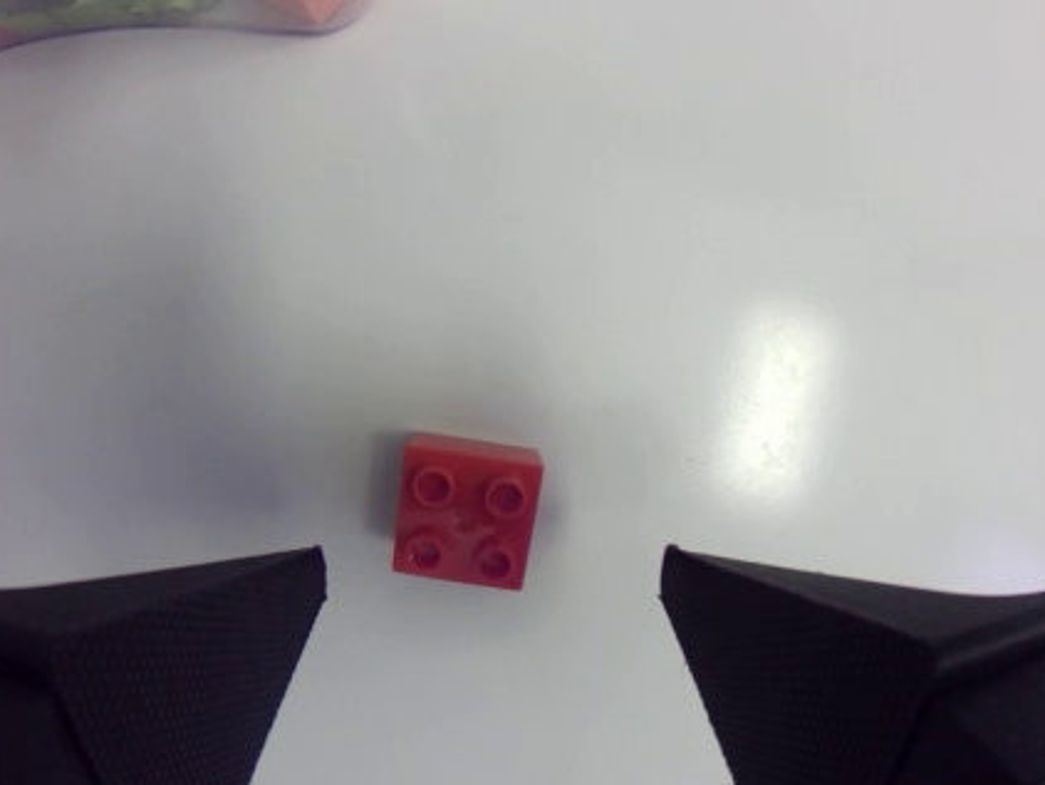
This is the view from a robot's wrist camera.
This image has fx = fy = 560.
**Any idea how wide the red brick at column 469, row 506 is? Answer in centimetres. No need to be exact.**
3 centimetres

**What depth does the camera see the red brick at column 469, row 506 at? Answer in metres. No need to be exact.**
0.13 metres

